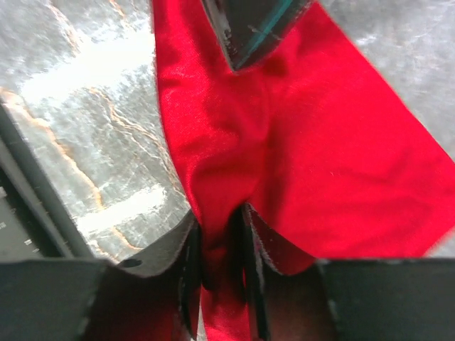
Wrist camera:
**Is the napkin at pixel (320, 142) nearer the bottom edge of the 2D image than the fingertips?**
No.

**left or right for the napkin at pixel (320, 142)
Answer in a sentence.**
The napkin at pixel (320, 142) is positioned to the gripper's right.

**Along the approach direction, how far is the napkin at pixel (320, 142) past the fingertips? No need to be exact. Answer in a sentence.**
The remaining forward travel before the fingers are even with the napkin at pixel (320, 142) is 0.03 meters.

